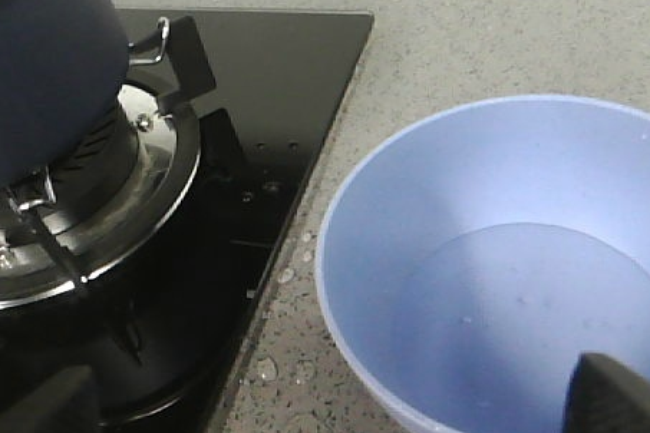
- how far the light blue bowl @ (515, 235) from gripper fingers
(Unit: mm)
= 205
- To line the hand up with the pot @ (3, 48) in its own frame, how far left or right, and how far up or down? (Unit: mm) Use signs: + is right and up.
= [-121, 39]
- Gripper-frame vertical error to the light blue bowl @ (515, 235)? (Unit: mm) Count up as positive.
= -43
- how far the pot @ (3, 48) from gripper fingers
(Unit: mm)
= 212
